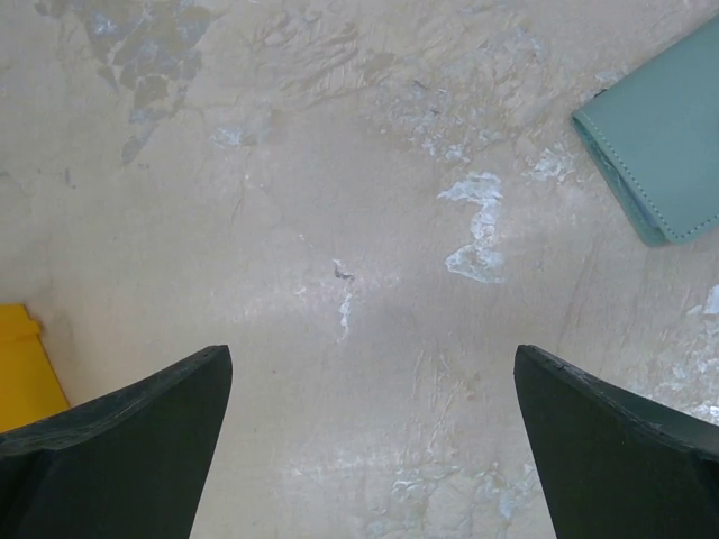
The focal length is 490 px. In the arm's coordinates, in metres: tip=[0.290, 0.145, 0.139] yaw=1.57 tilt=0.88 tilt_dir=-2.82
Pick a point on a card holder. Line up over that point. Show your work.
Card holder: pixel (712, 131)
Spot straight below the gripper: (456, 326)
Error right in the image: about 0.115 m
Error up in the image: about 0.087 m
Image right, in the arm's axes = (cos(yaw), sin(yaw)) = (cos(1.57), sin(1.57)) = (0.001, 1.000)
Image up, in the arm's axes = (-sin(yaw), cos(yaw)) = (-1.000, 0.001)
Move = error right * image right + error up * image up = 0.115 * (0.001, 1.000) + 0.087 * (-1.000, 0.001) = (-0.087, 0.115) m
New position = tip + move = (0.290, 0.145) + (-0.087, 0.115) = (0.203, 0.260) m
Distance to move = sqrt((-0.087)^2 + 0.115^2) = 0.144 m
Lined up to begin with (within 0.02 m)? 0.144 >= 0.02, so no
